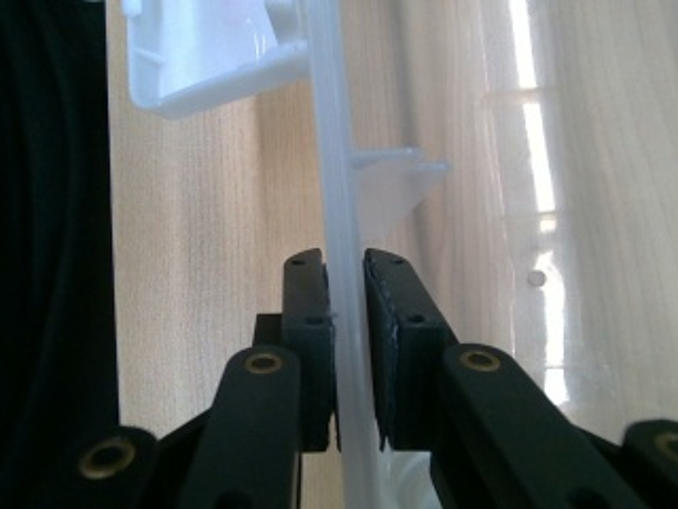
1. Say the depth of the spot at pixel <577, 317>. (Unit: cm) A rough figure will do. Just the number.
17
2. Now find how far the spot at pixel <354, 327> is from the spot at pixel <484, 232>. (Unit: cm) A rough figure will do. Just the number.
11
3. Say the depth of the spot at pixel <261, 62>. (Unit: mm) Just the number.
94
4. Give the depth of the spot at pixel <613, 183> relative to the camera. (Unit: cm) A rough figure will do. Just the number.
18
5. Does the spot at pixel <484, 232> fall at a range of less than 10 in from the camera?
yes
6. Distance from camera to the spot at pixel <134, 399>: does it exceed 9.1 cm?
yes
